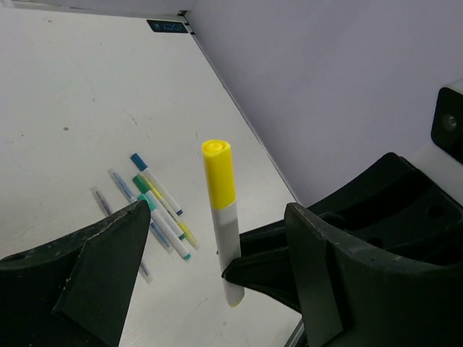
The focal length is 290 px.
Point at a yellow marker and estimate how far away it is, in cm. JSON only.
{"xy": [215, 150], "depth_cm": 11.5}
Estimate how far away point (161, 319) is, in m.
0.383
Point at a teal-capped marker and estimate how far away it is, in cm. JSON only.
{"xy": [137, 180], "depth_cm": 44.0}
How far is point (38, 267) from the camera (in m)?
0.065
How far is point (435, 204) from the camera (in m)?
0.144
